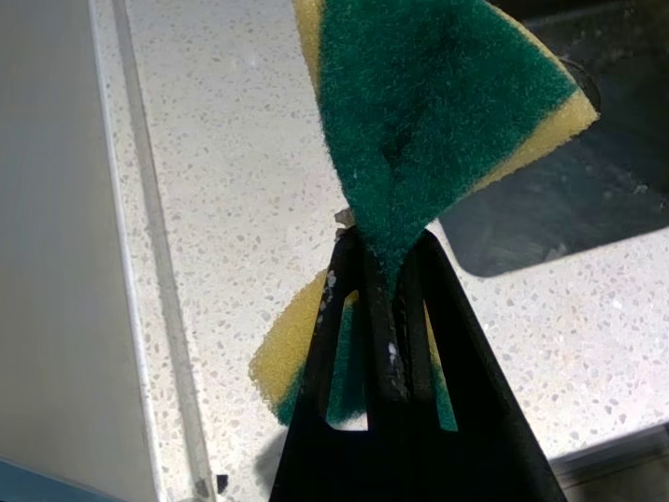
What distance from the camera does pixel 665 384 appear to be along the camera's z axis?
302 mm

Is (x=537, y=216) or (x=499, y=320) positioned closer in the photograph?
(x=499, y=320)

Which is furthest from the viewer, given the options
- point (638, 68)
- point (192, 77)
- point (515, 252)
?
point (638, 68)

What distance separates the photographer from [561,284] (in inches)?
12.99

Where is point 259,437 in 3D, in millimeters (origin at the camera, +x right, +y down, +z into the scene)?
(-37, 92, 296)

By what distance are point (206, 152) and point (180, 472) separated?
19.5cm

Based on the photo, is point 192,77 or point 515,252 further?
point 515,252

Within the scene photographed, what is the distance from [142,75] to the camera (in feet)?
1.38

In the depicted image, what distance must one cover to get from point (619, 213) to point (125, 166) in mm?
491

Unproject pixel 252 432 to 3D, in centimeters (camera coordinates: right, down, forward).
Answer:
(-4.0, 9.0, 29.8)

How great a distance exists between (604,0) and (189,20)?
548 mm

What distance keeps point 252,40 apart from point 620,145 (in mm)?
442

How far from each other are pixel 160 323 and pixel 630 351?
0.800 ft

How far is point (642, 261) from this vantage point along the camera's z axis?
1.098ft

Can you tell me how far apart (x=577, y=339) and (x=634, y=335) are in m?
0.03

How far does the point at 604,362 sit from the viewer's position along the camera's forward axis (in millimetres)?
308

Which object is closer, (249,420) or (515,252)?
(249,420)

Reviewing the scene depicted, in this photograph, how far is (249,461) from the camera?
29.1 centimetres

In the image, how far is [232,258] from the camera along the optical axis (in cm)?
34.5

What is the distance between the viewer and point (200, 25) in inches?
17.50

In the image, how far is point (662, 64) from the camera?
2.373ft

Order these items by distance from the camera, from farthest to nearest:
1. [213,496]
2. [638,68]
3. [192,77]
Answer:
[638,68]
[192,77]
[213,496]

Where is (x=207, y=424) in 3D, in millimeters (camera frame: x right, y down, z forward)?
(-64, 87, 302)
